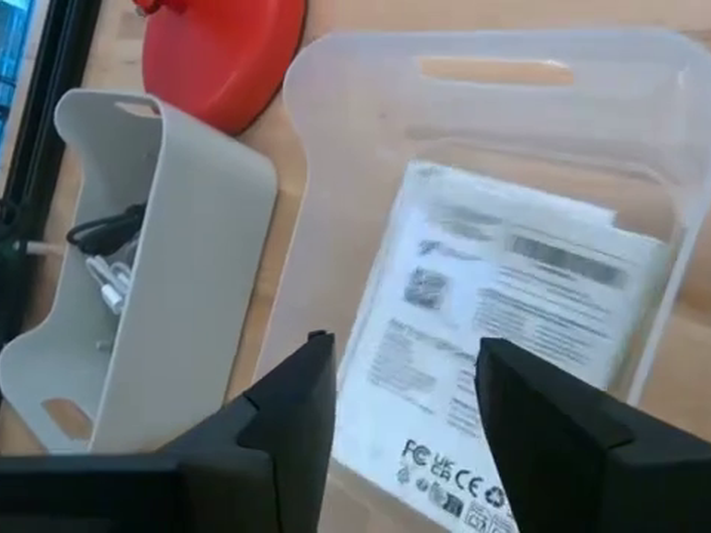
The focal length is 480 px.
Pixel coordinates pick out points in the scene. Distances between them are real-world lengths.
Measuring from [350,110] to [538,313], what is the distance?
12.6 centimetres

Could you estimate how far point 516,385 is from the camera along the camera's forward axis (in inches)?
3.19

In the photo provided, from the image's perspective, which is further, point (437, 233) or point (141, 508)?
point (437, 233)

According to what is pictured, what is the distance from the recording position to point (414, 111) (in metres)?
0.234

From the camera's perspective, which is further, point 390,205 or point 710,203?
point 390,205

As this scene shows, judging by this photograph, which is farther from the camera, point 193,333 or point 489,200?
point 193,333

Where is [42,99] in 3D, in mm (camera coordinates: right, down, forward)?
(-329, -175, 506)

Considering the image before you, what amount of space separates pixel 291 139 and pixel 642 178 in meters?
0.190

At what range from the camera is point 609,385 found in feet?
0.561

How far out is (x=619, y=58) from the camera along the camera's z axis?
0.117m

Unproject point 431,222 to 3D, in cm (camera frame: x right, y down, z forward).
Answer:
(3.6, -2.1, 22.6)

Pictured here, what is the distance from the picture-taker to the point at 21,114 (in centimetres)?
54.4

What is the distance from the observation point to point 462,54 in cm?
14.6

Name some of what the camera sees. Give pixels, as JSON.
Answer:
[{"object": "clear bin", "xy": [505, 43]}]

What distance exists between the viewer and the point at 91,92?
0.281 m

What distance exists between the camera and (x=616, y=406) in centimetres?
6.8

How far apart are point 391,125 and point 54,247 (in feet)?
1.326

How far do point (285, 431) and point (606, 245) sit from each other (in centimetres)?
15.9
